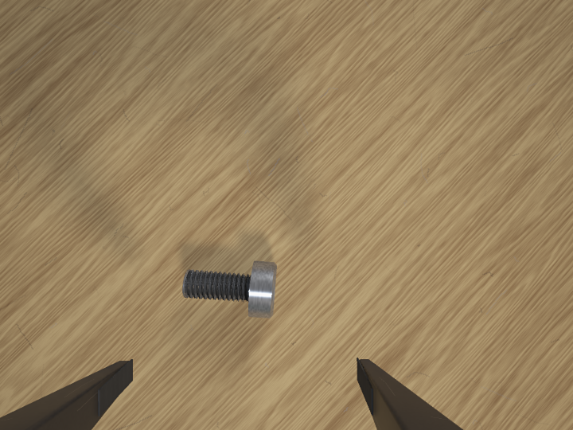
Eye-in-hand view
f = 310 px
For the spot at column 474, row 97 versus the bolt seen at column 236, row 287, the deeper object is the spot at column 474, row 97.
The camera sees the spot at column 242, row 272 at a depth of 18.9 centimetres.
Relative to the camera, the spot at column 513, row 201 sits at a depth of 19.5 centimetres.
Relative to the camera, the spot at column 19, row 118 sits at a depth of 19.1 centimetres.
